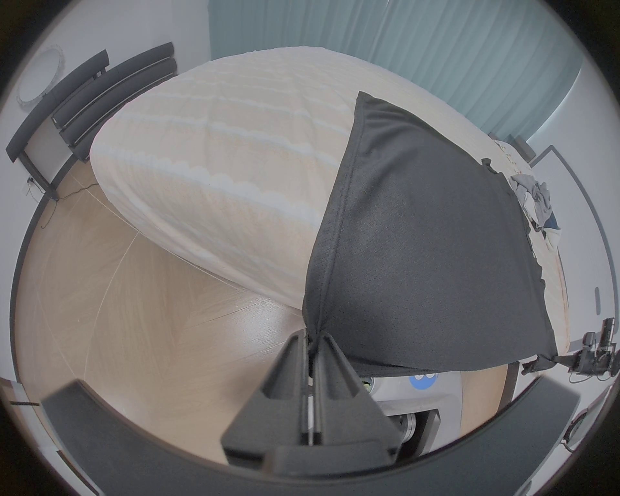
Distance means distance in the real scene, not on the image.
the spot at pixel x=308, y=213 to the spot at pixel x=273, y=285 straight line - 0.136 metres
the spot at pixel x=190, y=114 distance from viewpoint - 0.168 metres
the spot at pixel x=385, y=160 behind the spot at pixel x=352, y=182 (depth) - 0.028 metres
distance the spot at pixel x=259, y=172 to the spot at pixel x=385, y=160 - 0.151 metres
the spot at pixel x=169, y=343 z distance from camera - 0.386 metres
